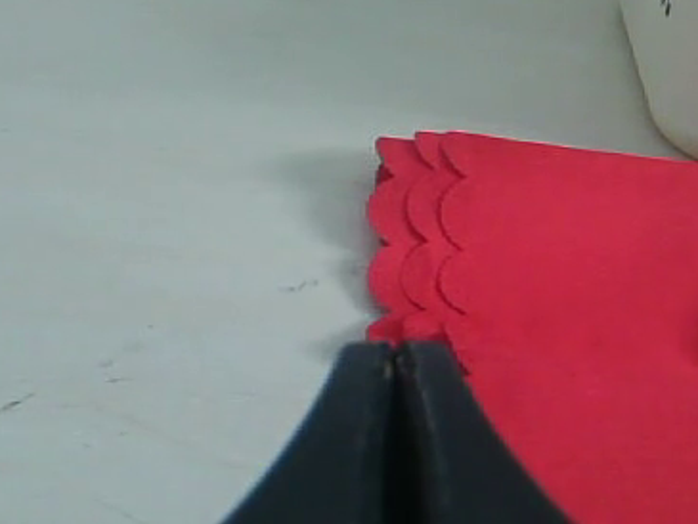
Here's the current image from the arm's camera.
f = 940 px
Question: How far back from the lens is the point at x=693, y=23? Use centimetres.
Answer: Approximately 43.0 cm.

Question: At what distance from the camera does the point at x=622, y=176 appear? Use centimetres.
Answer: Around 42.4 cm.

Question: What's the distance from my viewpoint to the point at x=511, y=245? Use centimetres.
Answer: Somewhere near 38.5 cm.

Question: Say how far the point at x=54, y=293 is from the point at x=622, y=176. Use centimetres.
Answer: It's about 24.8 cm.

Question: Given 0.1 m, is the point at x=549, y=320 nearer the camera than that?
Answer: no

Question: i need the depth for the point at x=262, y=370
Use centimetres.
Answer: Looks like 33.7 cm.

